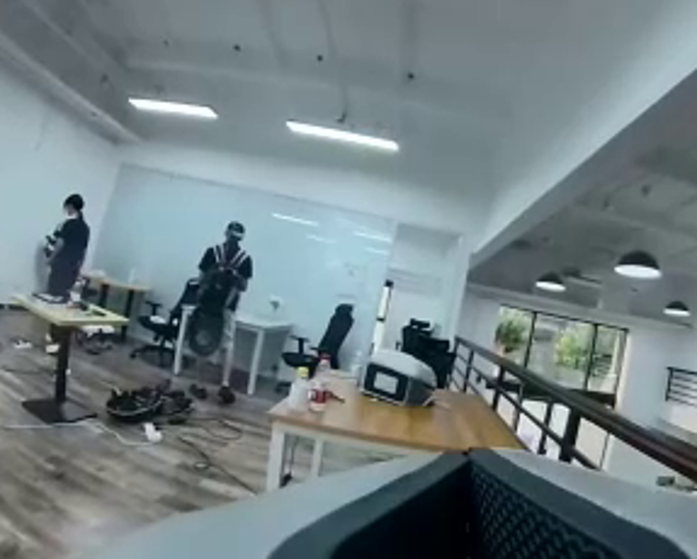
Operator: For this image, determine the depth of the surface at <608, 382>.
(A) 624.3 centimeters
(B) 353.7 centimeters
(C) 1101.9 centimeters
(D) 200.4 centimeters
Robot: (A) 624.3 centimeters
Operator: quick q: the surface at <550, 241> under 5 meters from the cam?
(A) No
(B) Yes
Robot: (A) No
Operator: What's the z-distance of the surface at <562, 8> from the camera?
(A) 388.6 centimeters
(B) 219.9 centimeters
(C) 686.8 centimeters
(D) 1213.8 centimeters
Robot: (B) 219.9 centimeters
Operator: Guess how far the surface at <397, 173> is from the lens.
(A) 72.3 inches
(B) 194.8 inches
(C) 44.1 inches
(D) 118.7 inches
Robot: (B) 194.8 inches
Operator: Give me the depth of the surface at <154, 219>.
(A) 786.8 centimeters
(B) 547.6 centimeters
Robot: (B) 547.6 centimeters
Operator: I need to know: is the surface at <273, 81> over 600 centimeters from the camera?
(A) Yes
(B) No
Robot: (B) No
